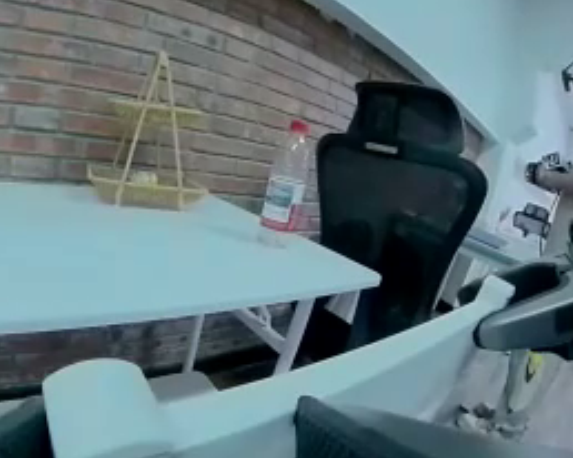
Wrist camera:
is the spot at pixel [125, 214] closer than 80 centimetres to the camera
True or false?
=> True
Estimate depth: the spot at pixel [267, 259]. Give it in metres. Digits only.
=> 0.547
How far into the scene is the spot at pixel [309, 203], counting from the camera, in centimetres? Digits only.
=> 135.8
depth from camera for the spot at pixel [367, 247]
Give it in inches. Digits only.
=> 39.5
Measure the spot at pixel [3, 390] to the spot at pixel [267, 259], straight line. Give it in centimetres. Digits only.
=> 91.2
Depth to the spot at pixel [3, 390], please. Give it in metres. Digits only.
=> 0.701
